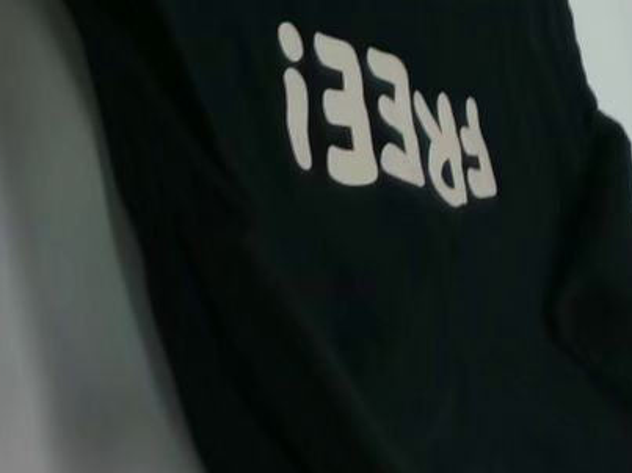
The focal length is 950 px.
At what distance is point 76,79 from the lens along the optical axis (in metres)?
0.236

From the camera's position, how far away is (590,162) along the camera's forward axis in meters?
0.566

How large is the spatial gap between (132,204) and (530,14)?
0.337m

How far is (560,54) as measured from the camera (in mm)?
550

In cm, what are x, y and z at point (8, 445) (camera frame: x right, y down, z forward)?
(-6.5, 4.4, 20.0)

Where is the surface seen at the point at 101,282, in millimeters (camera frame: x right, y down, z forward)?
(-53, 11, 232)

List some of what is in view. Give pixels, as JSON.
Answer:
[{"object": "lettering", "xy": [413, 162]}]

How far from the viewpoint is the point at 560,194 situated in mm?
517

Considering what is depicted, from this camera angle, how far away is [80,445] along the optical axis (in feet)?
0.715

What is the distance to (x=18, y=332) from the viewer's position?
207mm

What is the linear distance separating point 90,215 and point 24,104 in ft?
0.103

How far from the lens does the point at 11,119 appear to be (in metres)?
0.215

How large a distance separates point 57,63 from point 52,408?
3.28 inches

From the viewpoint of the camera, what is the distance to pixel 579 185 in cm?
54.5
